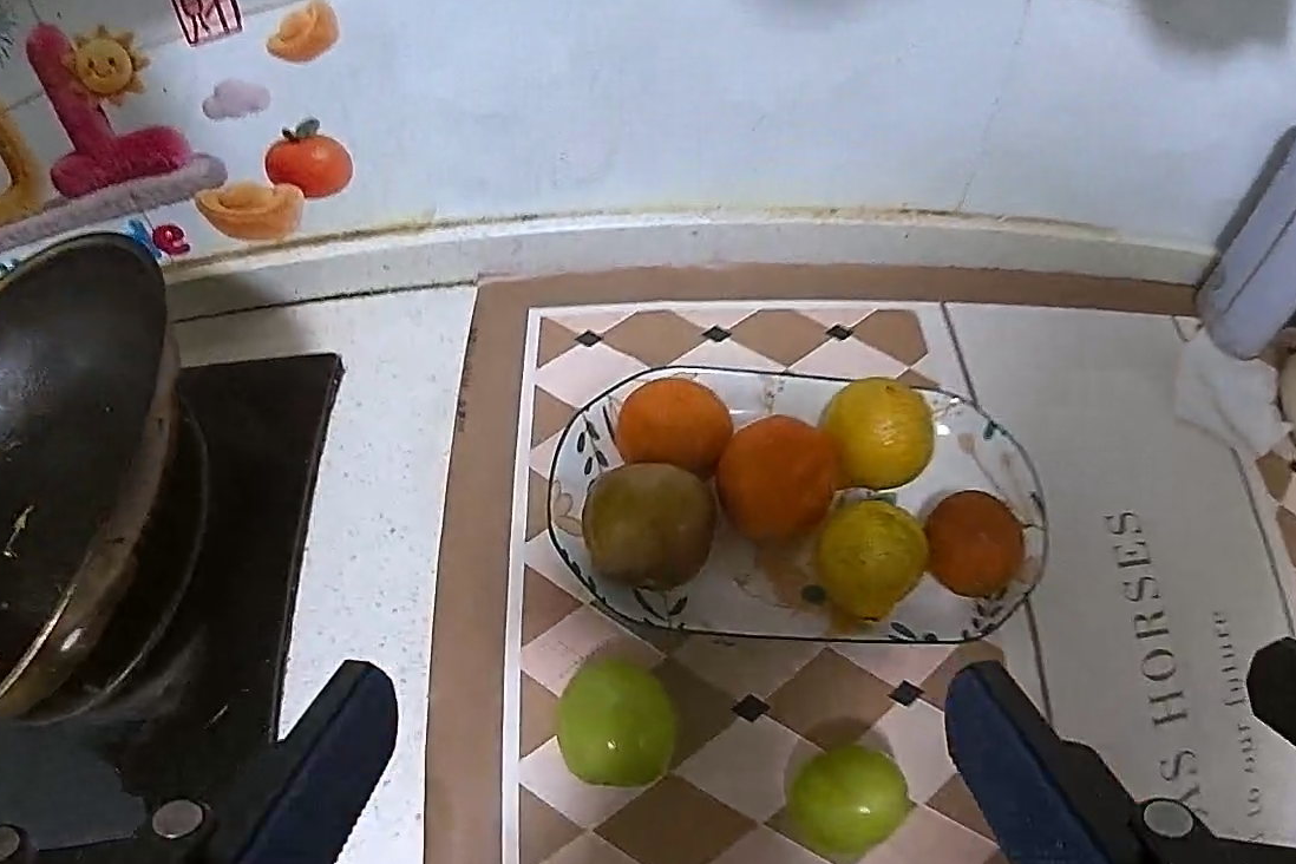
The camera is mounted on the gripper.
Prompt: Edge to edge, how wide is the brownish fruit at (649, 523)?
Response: 63 mm

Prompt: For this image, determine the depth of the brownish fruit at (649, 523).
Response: 334 mm

